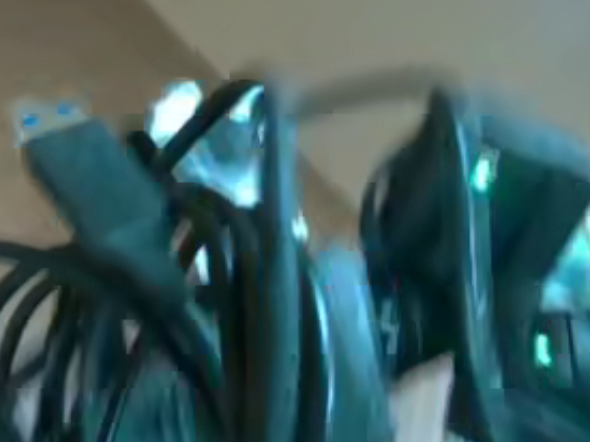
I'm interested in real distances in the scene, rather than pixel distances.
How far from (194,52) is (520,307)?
0.614 meters

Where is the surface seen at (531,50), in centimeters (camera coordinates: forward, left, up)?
(72.6, -24.1, 17.5)

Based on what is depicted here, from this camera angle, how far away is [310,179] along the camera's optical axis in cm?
80.3

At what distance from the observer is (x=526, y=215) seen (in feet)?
0.823

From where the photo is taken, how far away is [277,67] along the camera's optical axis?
0.788m

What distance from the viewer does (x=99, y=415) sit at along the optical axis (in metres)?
0.146

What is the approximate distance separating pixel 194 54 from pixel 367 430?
67.0 centimetres

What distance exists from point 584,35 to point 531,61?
55 mm

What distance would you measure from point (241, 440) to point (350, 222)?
29.07 inches

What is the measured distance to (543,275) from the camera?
258 mm

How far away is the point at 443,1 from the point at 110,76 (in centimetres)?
34.6

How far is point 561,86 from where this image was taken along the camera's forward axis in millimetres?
735

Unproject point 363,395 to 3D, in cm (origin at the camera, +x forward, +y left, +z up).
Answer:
(18.4, -1.8, -4.6)

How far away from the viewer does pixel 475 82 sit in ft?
2.464

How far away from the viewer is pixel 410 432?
2.028 feet

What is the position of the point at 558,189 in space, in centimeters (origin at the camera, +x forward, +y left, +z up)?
(24.5, -9.1, 1.1)

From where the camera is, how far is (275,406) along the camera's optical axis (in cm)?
8.0
